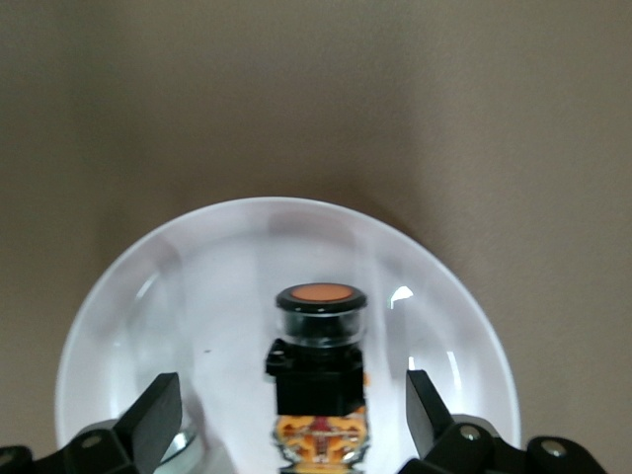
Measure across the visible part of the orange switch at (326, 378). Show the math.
Physical span: about 3.3 cm
Opposite edges: (273, 380), (364, 378)
Span in the image = sqrt((364 - 273)^2 + (380 - 378)^2) = 91 px
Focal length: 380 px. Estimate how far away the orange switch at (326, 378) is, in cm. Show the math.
Distance = focal length * physical span / span in the image = 380 * 3.3 / 91 = 13.8 cm
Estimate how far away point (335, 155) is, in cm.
15.9
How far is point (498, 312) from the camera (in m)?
0.16
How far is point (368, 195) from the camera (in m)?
0.16
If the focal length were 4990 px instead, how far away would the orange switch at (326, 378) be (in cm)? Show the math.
Distance = focal length * physical span / span in the image = 4990 * 3.3 / 91 = 181.0 cm
